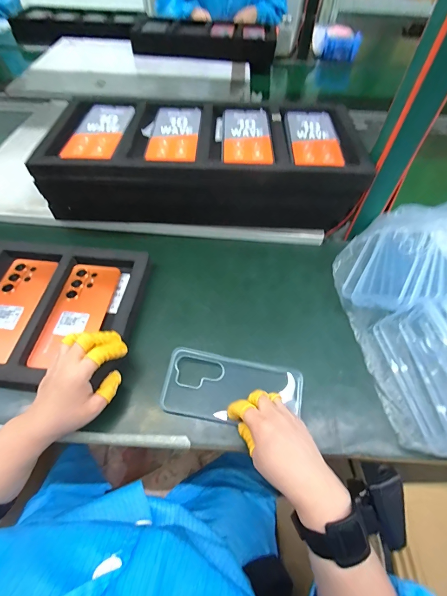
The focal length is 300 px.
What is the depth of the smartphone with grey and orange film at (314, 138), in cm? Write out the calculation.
Opposite edges: (286, 113), (344, 166)
True size across the line of sight ~ 12.7 cm
Size in pixels = sqrt((344 - 286)**2 + (166 - 113)**2) = 79 px
Distance = focal length * true size / size in pixels = 300 * 12.7 / 79 = 48.2 cm
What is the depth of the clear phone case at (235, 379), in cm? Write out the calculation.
Opposite edges: (164, 379), (301, 406)
True size across the line of sight ~ 17.8 cm
Size in pixels = sqrt((301 - 164)**2 + (406 - 379)**2) = 140 px
Distance = focal length * true size / size in pixels = 300 * 17.8 / 140 = 38.1 cm
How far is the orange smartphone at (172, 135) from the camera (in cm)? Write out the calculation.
Opposite edges: (149, 136), (198, 136)
True size across the line of sight ~ 7.9 cm
Size in pixels = 198 - 149 = 49 px
Distance = focal length * true size / size in pixels = 300 * 7.9 / 49 = 48.4 cm
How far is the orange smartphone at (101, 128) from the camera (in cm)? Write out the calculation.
Opposite edges: (59, 157), (133, 107)
True size across the line of sight ~ 14.5 cm
Size in pixels = sqrt((133 - 59)**2 + (157 - 107)**2) = 89 px
Distance = focal length * true size / size in pixels = 300 * 14.5 / 89 = 48.9 cm
